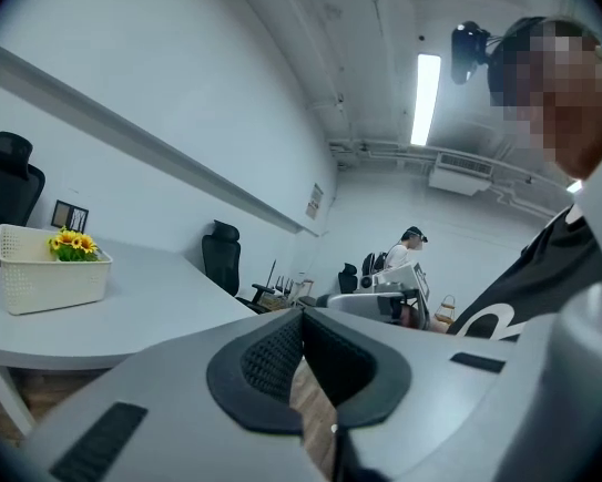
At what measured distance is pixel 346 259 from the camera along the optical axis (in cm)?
286.4

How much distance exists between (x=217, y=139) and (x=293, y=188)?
3.667 ft

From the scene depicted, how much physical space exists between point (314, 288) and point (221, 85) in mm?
3043

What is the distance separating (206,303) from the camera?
0.690 meters

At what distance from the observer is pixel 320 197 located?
2.761 metres

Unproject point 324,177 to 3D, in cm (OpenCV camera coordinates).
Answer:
(39.1, -106.0, 267.2)

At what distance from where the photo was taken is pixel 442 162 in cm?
178.4

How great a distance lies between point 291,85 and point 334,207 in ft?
7.024

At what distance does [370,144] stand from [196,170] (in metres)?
2.427

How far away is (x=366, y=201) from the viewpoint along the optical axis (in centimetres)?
287.7

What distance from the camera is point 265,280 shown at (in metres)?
2.297

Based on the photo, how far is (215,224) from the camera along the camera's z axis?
1.339 metres

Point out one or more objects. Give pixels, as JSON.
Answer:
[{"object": "basket", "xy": [49, 280]}]

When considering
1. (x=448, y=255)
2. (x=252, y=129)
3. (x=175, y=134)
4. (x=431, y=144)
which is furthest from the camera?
(x=448, y=255)

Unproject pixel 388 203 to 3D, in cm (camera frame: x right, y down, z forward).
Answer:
(154.9, -65.7, 270.9)

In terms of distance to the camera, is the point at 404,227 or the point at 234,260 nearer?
the point at 234,260

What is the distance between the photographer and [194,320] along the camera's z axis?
1.734 ft

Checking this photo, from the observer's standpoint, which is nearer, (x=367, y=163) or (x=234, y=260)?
(x=234, y=260)
